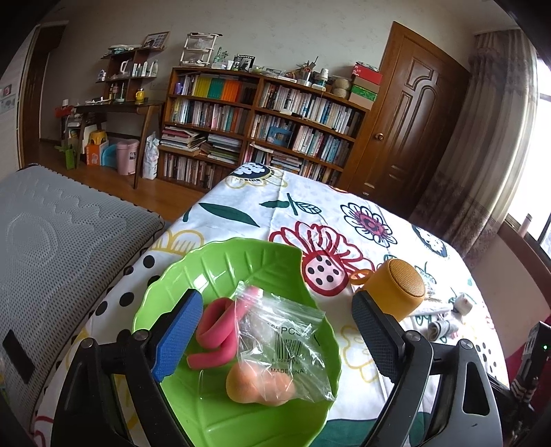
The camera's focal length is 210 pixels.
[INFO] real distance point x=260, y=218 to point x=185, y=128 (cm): 164.9
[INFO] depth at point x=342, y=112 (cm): 133.7
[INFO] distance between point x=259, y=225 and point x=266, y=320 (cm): 18.9
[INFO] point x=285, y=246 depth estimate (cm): 25.2
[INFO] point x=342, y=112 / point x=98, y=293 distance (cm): 172.8
